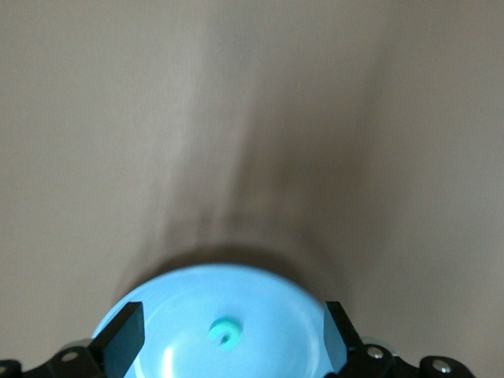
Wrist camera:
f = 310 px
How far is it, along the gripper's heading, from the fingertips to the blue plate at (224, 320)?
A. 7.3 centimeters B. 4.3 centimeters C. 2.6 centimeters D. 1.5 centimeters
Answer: A. 7.3 centimeters
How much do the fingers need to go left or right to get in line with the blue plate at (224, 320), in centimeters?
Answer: 1.3 centimeters left
